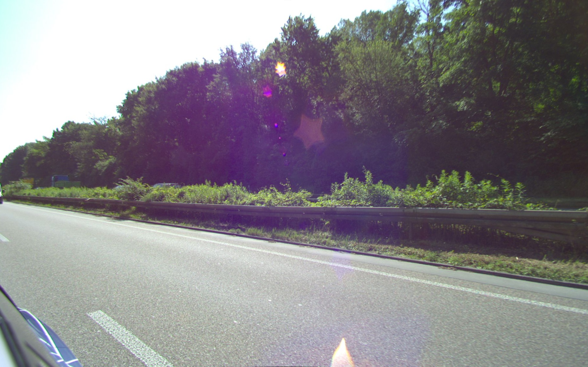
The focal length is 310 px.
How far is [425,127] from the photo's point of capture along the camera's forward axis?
2498 centimetres

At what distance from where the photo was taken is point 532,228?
214 inches

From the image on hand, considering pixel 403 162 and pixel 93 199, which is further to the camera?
pixel 403 162

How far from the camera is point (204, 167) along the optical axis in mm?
41550

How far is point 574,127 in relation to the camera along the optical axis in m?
16.3

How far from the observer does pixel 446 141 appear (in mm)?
21505

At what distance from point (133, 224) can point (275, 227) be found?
279 inches

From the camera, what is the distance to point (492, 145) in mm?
19820

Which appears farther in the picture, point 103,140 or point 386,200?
point 103,140

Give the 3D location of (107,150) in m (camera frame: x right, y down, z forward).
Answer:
(-47.44, -8.12, 79.48)

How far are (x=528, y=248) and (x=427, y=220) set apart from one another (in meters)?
1.70

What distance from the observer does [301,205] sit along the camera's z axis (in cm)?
883

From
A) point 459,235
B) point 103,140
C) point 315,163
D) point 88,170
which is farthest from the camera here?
point 103,140

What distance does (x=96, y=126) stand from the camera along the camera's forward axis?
260 ft

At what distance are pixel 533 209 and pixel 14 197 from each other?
5532 cm

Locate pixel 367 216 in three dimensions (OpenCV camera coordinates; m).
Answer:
(1.85, 0.79, 7.20)

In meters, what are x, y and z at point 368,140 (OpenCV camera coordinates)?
(6.60, -3.42, 25.63)

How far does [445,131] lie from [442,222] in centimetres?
1657

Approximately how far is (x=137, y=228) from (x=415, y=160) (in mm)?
19177

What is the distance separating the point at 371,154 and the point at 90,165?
72133 millimetres

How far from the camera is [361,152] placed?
81.6 feet

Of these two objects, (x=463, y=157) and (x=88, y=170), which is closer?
(x=463, y=157)

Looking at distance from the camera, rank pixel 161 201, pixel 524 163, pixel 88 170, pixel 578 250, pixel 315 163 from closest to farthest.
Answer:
1. pixel 578 250
2. pixel 161 201
3. pixel 524 163
4. pixel 315 163
5. pixel 88 170
